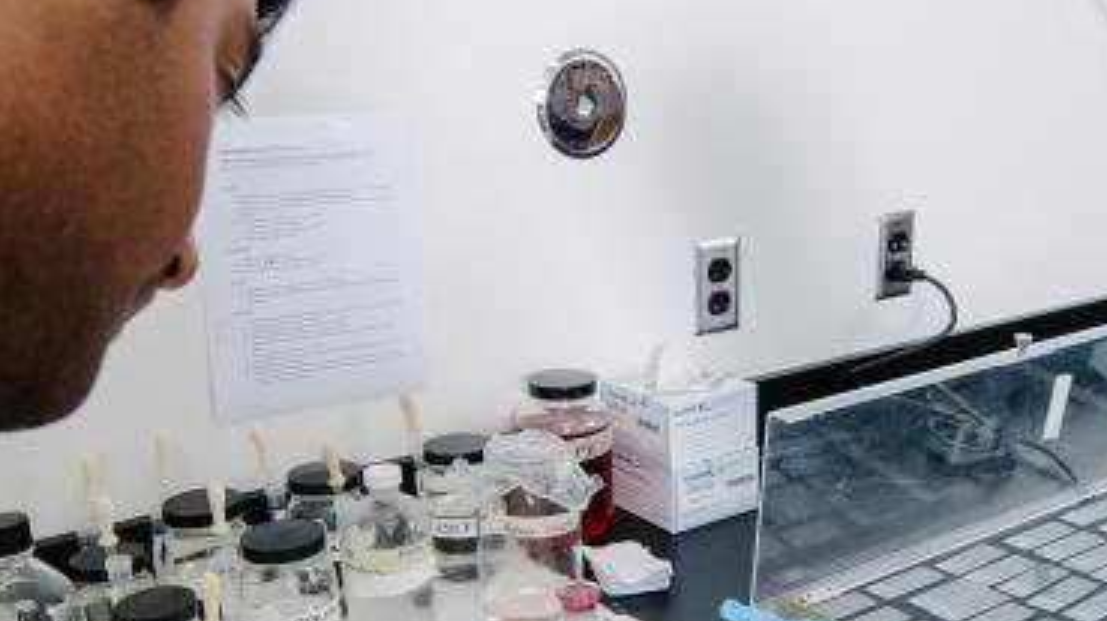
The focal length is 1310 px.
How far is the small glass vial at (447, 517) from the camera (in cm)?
130.3
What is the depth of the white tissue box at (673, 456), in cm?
143.5
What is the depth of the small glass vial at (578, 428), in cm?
141.1
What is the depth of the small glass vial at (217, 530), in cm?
115.8
